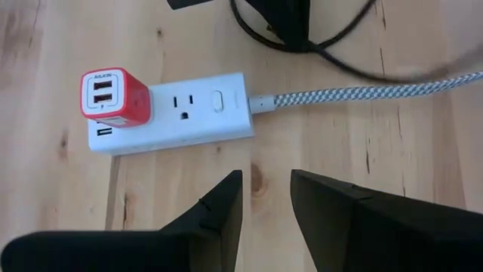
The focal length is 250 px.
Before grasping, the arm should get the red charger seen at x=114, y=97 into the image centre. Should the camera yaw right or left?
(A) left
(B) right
(A)
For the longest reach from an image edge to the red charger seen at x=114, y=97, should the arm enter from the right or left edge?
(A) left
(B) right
(B)
